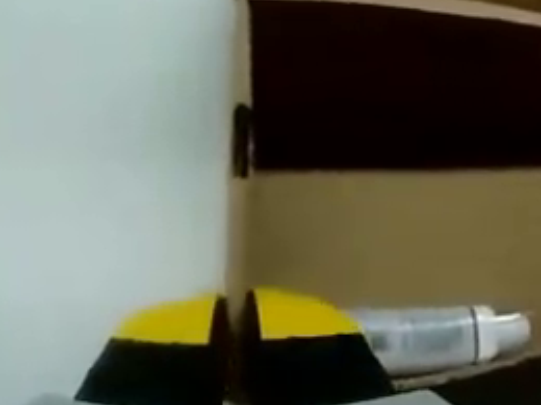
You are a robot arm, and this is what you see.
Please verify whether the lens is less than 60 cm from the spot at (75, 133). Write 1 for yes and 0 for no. 1
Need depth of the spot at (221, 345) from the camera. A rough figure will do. roughly 10 cm
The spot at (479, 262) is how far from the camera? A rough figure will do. roughly 21 cm
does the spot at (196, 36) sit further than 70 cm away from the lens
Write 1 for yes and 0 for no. 0
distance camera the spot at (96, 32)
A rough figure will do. roughly 28 cm
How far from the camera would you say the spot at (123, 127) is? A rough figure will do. roughly 24 cm
